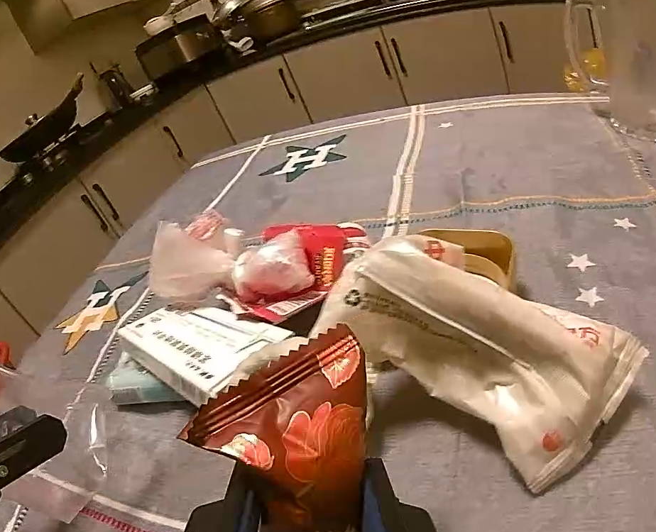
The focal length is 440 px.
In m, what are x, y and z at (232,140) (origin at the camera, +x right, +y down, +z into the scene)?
(-0.382, -0.530, 1.726)

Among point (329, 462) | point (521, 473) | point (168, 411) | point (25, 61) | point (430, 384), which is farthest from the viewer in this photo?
point (25, 61)

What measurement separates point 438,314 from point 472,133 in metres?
0.315

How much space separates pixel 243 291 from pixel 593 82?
1.321ft

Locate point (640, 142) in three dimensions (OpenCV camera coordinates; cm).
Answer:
(28.3, -13.1, 31.5)

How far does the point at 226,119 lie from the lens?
5.483ft

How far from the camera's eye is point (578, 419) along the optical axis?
0.128 metres

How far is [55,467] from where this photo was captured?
21.9 centimetres

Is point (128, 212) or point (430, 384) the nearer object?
point (430, 384)

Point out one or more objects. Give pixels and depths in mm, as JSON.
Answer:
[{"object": "red wrapper", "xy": [307, 434], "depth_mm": 95}]

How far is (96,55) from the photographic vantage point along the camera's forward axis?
1.679 metres

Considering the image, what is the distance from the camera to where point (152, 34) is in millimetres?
1515

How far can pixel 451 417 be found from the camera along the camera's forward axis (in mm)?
174

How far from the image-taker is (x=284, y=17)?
167.1cm

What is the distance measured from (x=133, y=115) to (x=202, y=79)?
398 millimetres

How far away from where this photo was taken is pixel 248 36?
182.7 cm

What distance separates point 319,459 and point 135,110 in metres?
1.578
